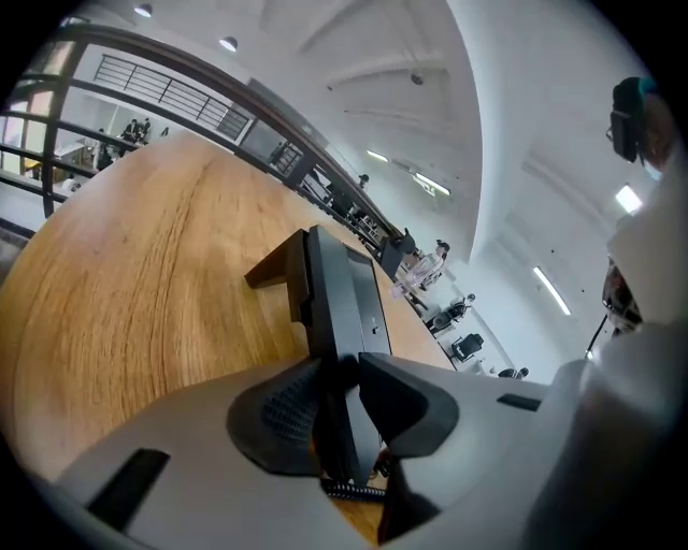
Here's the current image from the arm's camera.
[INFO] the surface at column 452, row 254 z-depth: 4.2 m
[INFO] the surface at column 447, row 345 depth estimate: 3.8 m
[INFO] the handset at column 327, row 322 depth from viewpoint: 0.1 m
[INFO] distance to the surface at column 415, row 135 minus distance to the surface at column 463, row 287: -0.8 m
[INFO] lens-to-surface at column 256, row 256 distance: 0.2 m
